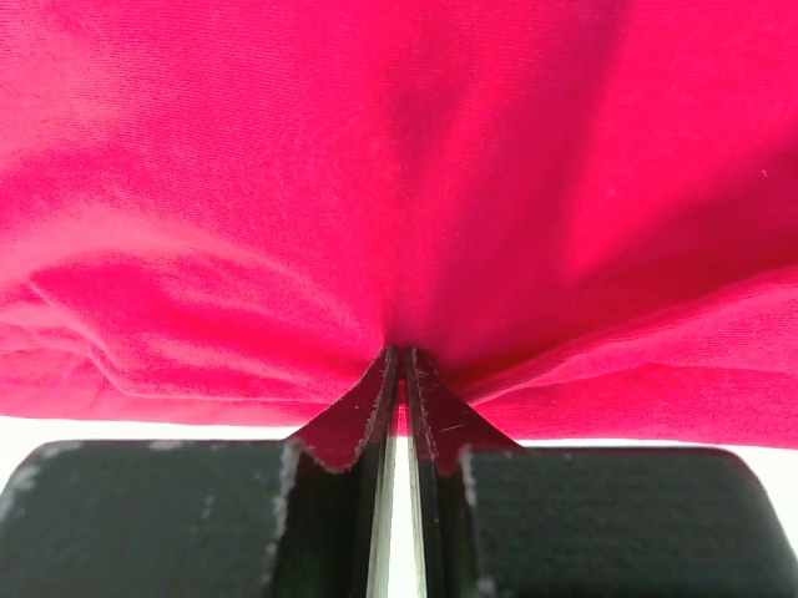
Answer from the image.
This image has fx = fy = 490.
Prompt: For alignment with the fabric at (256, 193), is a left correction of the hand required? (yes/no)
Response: Yes

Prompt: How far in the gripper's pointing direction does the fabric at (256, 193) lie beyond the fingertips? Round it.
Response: 0.02 metres

